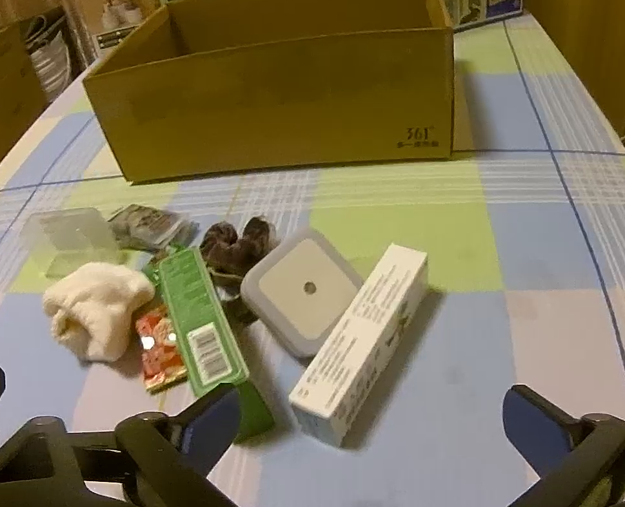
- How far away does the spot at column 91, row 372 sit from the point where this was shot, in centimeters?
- about 31.9 cm
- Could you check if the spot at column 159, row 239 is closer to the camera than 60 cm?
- yes
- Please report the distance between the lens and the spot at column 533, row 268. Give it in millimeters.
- about 321 mm
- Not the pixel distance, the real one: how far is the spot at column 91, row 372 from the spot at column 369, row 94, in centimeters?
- about 30.8 cm
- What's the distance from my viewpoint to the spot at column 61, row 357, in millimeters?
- about 335 mm
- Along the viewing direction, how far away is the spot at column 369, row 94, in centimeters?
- about 38.6 cm
